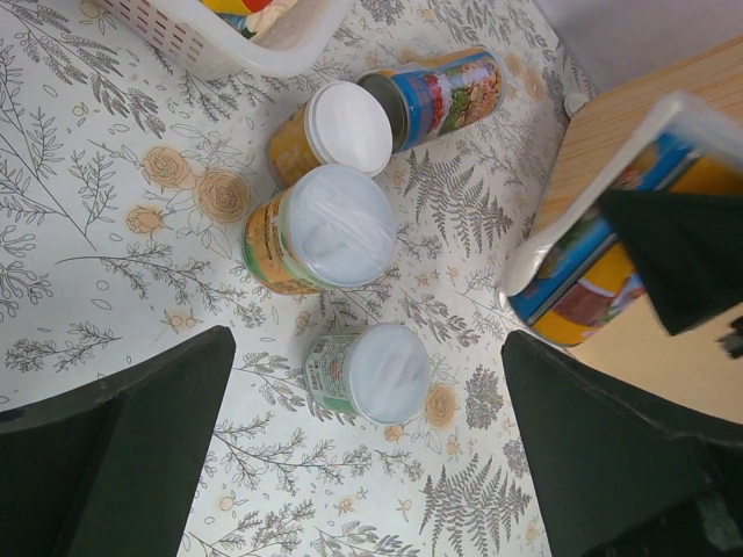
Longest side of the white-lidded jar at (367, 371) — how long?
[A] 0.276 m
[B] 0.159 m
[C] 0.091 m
C

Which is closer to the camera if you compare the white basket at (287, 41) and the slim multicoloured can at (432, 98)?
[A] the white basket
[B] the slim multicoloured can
A

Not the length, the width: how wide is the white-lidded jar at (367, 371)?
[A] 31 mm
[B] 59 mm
B

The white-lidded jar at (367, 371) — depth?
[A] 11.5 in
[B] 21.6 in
A

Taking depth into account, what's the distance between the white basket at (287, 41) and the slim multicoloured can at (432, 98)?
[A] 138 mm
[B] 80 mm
A

